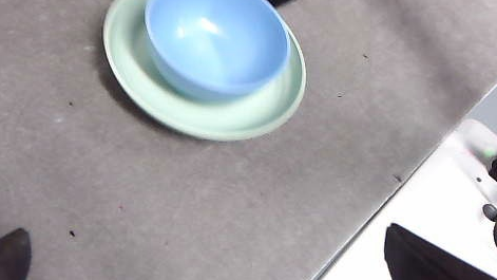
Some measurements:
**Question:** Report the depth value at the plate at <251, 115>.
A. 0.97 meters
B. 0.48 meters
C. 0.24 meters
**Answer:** B

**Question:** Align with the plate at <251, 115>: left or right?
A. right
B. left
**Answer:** A

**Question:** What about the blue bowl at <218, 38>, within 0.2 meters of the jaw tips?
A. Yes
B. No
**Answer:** B

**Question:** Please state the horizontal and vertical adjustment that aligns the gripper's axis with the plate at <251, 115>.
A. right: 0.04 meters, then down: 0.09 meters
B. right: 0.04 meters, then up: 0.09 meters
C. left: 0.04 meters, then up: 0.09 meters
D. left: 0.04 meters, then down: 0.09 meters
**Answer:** A

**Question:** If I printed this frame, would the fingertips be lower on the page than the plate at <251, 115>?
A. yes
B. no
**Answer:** A

